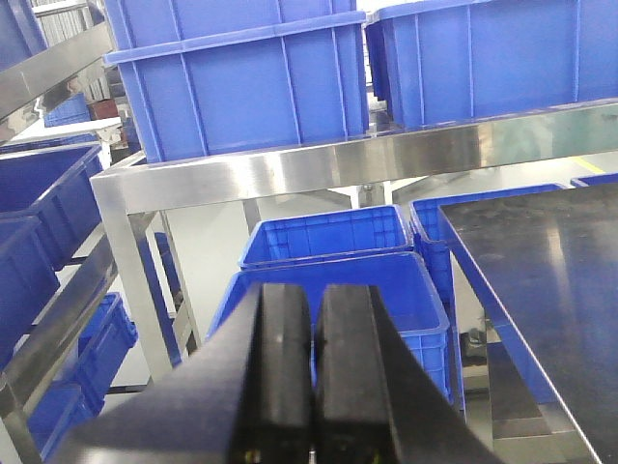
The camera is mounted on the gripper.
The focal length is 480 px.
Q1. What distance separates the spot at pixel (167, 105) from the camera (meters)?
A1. The depth of the spot at pixel (167, 105) is 0.659 meters.

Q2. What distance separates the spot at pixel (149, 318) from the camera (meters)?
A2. The depth of the spot at pixel (149, 318) is 0.700 meters.

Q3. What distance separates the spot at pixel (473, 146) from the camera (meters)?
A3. The depth of the spot at pixel (473, 146) is 0.595 meters.

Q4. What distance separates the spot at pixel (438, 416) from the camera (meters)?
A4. The depth of the spot at pixel (438, 416) is 0.073 meters.

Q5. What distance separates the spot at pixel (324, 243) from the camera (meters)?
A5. The depth of the spot at pixel (324, 243) is 1.433 meters.

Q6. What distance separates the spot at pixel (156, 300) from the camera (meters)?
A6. The depth of the spot at pixel (156, 300) is 0.704 meters.

